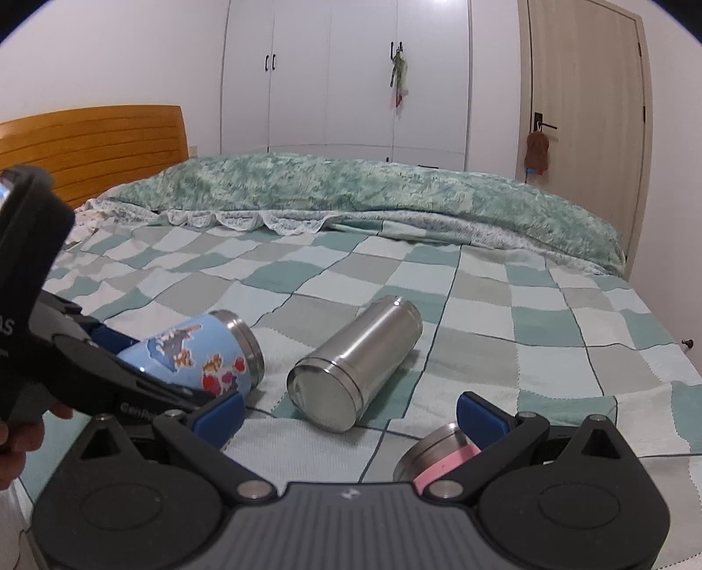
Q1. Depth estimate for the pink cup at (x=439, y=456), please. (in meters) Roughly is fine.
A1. It's 0.14 m away.

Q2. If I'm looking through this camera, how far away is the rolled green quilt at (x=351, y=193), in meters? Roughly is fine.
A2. The rolled green quilt at (x=351, y=193) sits about 0.77 m away.

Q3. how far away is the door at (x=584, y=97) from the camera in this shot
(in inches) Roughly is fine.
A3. Around 47 in.

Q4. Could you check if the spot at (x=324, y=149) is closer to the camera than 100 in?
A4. yes

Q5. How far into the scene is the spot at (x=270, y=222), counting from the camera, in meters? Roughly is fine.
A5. I'd estimate 0.75 m.

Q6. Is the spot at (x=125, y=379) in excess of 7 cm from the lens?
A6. yes

